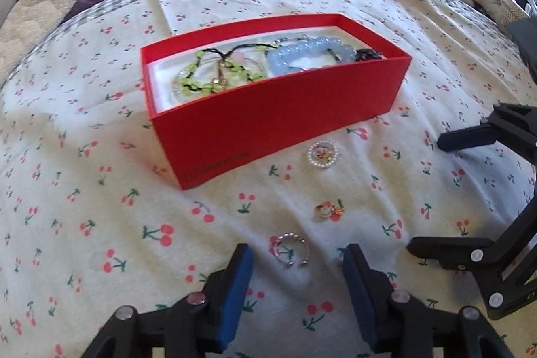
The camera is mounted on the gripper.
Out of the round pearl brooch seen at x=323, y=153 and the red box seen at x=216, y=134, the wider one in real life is the red box.
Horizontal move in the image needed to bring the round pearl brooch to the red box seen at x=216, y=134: left.
